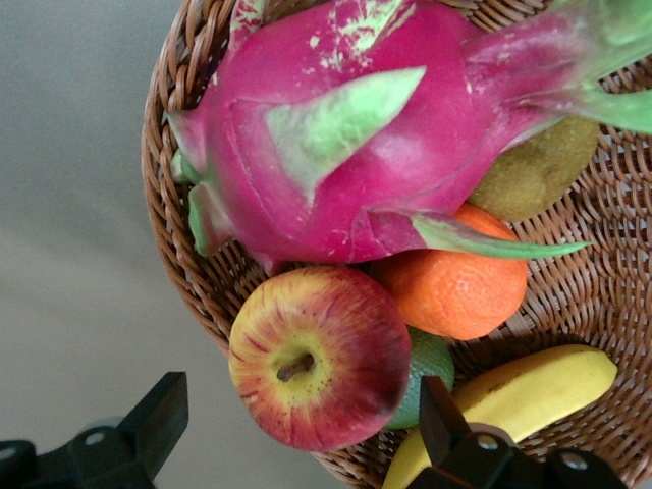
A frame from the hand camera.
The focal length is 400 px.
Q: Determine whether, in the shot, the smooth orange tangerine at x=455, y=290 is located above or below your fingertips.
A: above
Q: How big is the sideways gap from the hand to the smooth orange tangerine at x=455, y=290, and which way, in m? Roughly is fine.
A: right by 0.07 m
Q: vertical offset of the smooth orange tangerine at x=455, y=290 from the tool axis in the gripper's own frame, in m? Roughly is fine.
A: up by 0.04 m
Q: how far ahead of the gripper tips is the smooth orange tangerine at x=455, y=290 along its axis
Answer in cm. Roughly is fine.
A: 1 cm
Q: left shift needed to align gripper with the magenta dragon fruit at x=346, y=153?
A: no
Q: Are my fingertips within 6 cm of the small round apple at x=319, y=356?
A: yes
